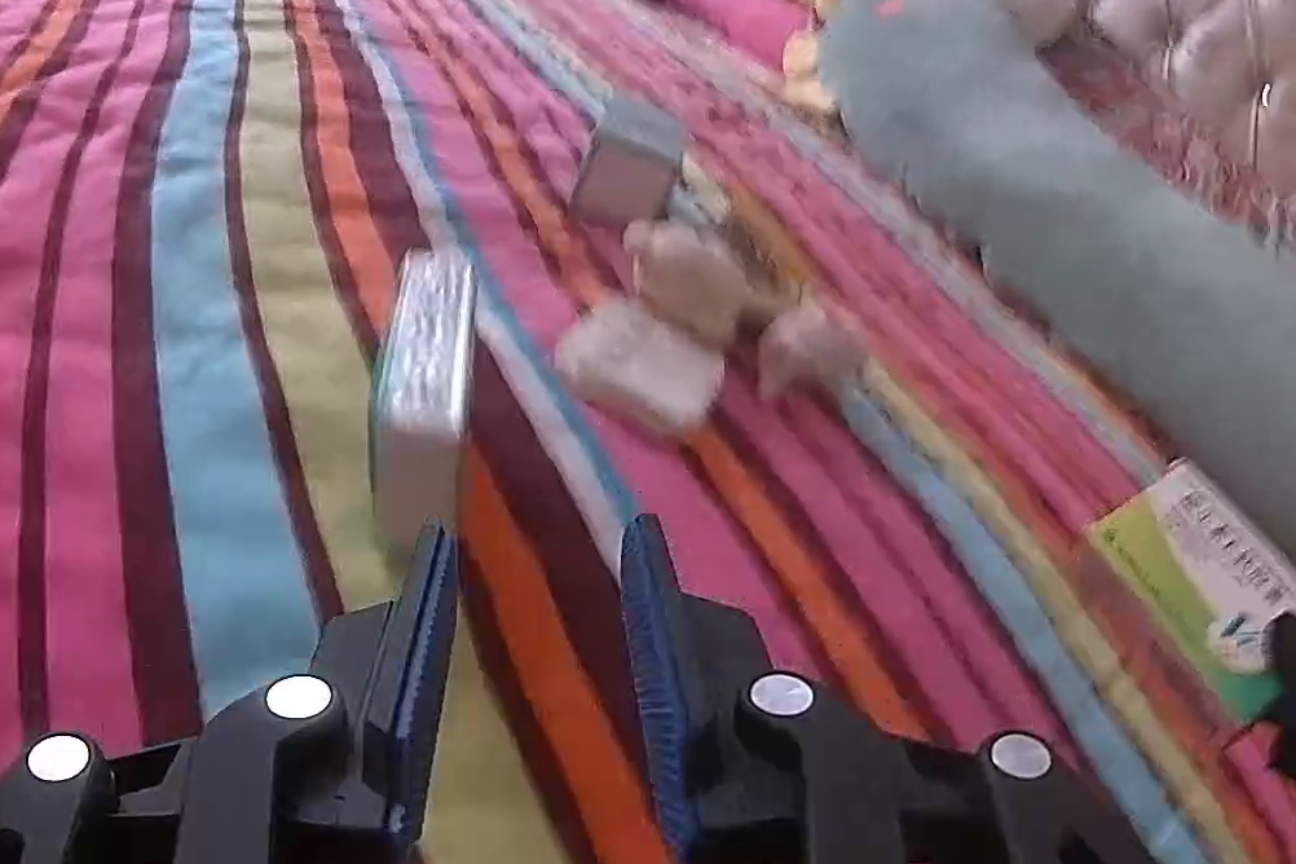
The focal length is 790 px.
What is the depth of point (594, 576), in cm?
21.6
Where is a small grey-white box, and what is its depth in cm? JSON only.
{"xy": [633, 162], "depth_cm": 38.4}
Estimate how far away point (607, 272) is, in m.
0.356
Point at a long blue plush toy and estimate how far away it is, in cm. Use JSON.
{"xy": [1173, 246], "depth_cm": 51.3}
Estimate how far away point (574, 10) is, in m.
0.831
